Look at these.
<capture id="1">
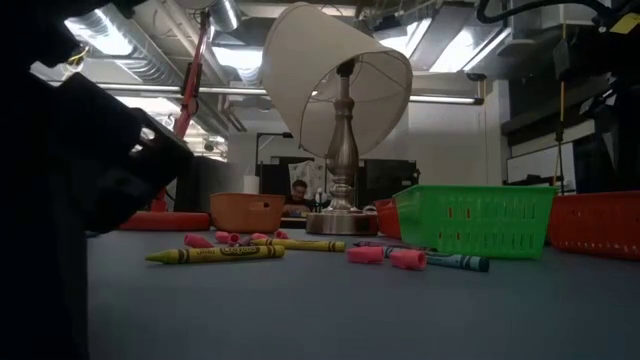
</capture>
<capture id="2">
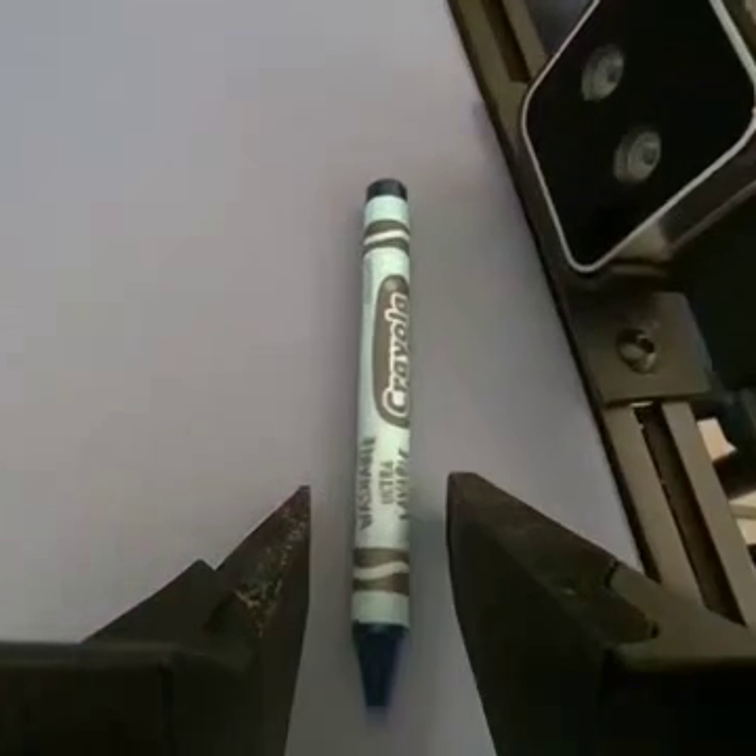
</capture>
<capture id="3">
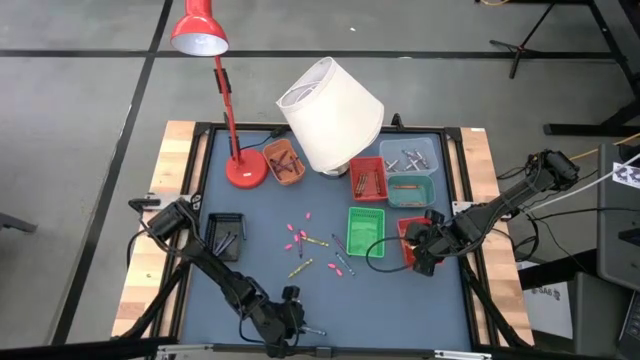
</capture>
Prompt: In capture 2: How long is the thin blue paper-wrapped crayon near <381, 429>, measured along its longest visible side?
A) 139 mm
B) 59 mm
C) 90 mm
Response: C)

